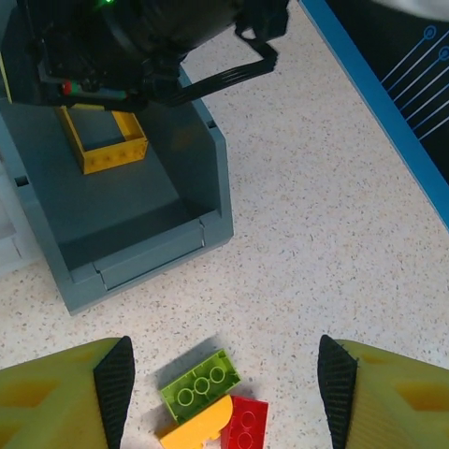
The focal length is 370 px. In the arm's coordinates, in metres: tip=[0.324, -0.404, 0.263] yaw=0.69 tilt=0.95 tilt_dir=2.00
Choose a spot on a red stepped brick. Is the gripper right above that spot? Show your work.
Red stepped brick: pixel (245, 430)
Where the gripper would land: (131, 379)
Offset right in the picture ~ 0.093 m
Offset up in the picture ~ -0.038 m
Picture right, in the arm's axes = (cos(yaw), sin(yaw)) = (cos(0.69), sin(0.69)) = (0.771, 0.637)
Picture up, in the arm's axes = (-sin(yaw), cos(yaw)) = (-0.637, 0.771)
Move = offset right * picture right + offset up * picture up = 0.093 * (0.771, 0.637) + (-0.038) * (-0.637, 0.771) = (0.096, 0.030) m
Goal = tip + move = (0.324, -0.404) + (0.096, 0.030) = (0.420, -0.374) m
Length of the move = sqrt(0.096**2 + 0.030**2) = 0.101 m
Lined up (within 0.02 m)? 0.101 >= 0.02, so no
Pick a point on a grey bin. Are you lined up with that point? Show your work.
Grey bin: pixel (112, 228)
Where the gripper would land: (131, 379)
Offset right in the picture ~ -0.033 m
Offset up in the picture ~ 0.133 m
Picture right, in the arm's axes = (cos(yaw), sin(yaw)) = (cos(0.69), sin(0.69)) = (0.771, 0.637)
Picture up, in the arm's axes = (-sin(yaw), cos(yaw)) = (-0.637, 0.771)
Move = offset right * picture right + offset up * picture up = -0.033 * (0.771, 0.637) + 0.133 * (-0.637, 0.771) = (-0.110, 0.082) m
Goal = tip + move = (0.324, -0.404) + (-0.110, 0.082) = (0.214, -0.322) m
Length of the move = sqrt((-0.110)**2 + 0.082**2) = 0.137 m
Lined up (within 0.02 m)? 0.137 >= 0.02, so no
